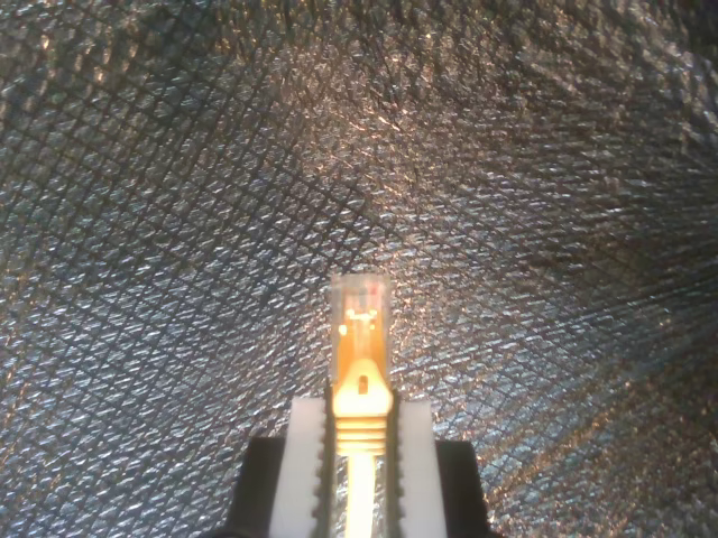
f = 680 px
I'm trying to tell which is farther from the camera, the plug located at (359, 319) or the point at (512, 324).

the point at (512, 324)

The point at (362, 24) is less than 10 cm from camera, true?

no

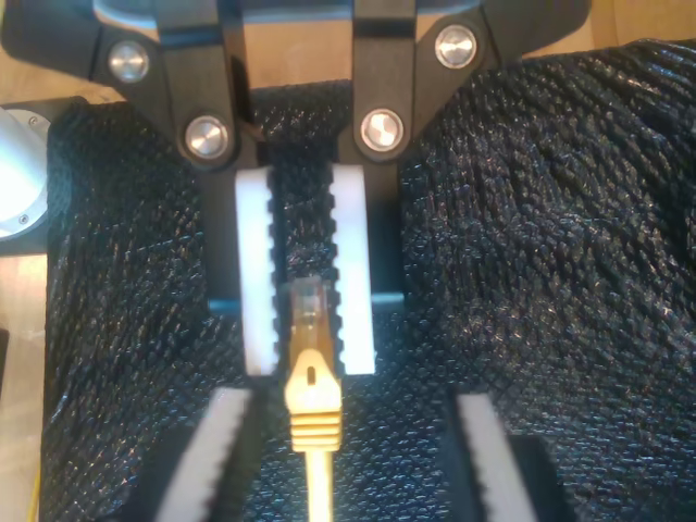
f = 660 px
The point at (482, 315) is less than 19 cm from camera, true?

no

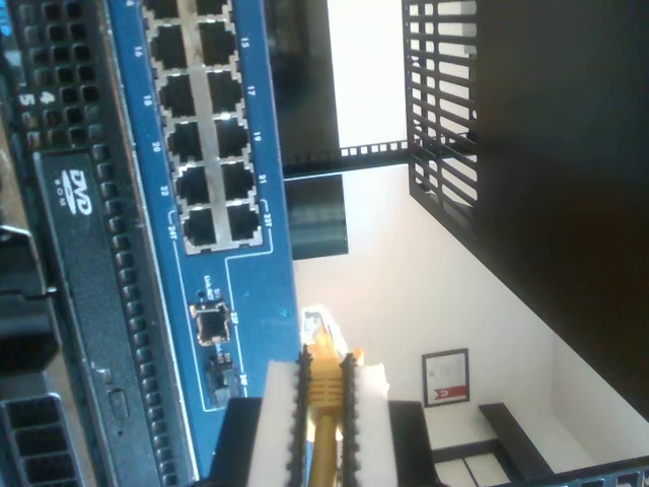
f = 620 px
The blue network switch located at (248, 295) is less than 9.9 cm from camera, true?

no

